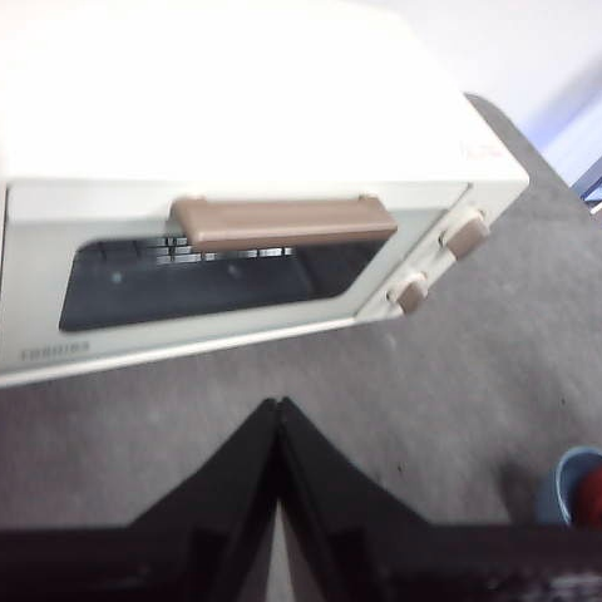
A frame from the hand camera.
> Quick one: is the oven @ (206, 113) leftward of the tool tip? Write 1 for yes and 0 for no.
1
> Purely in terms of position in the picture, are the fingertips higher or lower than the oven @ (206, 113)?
lower
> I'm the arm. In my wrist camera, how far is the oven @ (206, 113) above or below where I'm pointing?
5.8 cm up
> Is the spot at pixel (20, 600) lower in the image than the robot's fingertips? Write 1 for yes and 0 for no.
1
